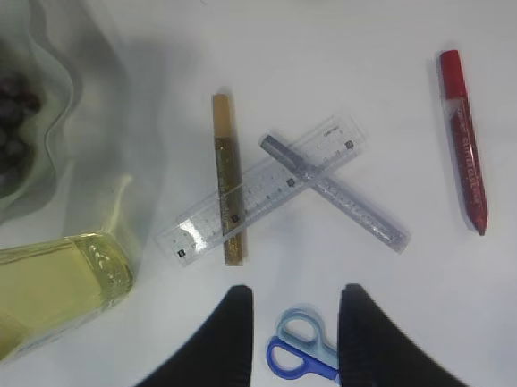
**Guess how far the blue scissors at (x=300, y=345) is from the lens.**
33.4 centimeters

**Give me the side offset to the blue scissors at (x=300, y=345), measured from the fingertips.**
Right 0.7 centimeters

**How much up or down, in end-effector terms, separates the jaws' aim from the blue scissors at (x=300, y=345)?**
Down 15.0 centimeters

